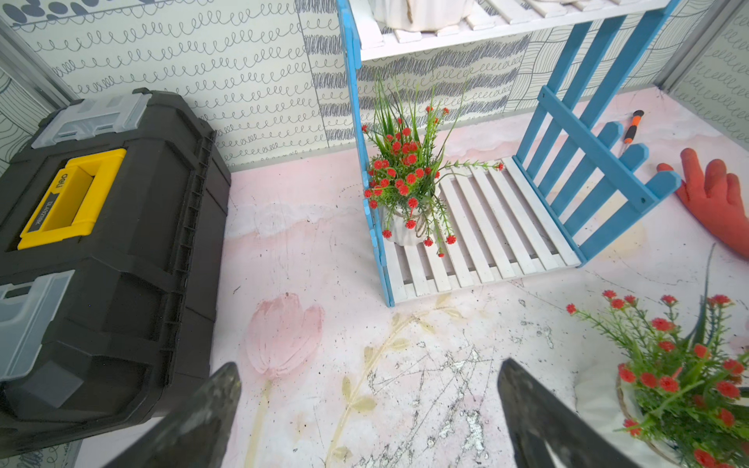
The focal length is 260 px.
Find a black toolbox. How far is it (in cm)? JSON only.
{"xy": [123, 346], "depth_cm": 22.4}
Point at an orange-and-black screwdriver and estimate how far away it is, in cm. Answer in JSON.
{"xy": [638, 114], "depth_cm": 53.1}
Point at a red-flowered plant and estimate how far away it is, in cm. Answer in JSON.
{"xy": [409, 166], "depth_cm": 26.9}
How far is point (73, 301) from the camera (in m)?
0.214
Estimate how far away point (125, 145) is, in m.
0.320
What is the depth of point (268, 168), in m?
0.542
